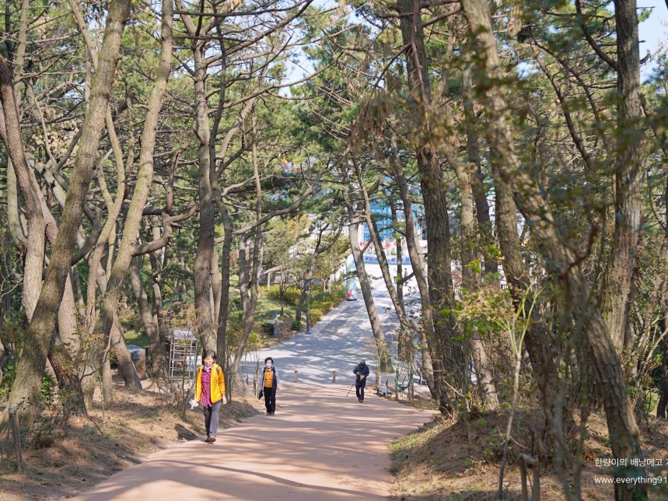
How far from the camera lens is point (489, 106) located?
4.71m

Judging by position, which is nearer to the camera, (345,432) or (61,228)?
(61,228)

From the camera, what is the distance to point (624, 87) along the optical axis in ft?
27.1

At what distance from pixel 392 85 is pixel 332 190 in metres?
19.4

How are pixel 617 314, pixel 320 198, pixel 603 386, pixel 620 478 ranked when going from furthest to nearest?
pixel 320 198, pixel 617 314, pixel 603 386, pixel 620 478

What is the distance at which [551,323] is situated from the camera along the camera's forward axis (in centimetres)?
583

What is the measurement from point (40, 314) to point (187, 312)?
6.17 meters

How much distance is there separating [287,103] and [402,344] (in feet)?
40.8

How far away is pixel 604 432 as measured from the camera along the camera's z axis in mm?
8149

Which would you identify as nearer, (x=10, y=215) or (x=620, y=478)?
(x=620, y=478)

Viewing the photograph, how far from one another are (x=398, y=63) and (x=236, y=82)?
11.5m

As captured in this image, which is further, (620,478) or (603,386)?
(603,386)

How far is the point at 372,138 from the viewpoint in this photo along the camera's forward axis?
23.8 ft

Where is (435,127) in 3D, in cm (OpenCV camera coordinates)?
(76, -92, 539)

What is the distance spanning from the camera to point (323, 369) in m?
38.0

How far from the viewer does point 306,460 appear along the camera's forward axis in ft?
30.4

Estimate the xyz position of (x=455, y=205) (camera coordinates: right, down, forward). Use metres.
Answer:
(3.27, -1.21, 19.45)

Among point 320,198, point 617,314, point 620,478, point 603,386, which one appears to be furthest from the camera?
point 320,198

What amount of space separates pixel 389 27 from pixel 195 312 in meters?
7.84

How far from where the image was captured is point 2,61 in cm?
918

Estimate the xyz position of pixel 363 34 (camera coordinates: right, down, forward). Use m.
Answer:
(0.68, -4.93, 16.48)

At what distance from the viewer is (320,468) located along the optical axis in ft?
28.6

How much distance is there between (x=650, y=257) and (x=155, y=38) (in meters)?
11.2
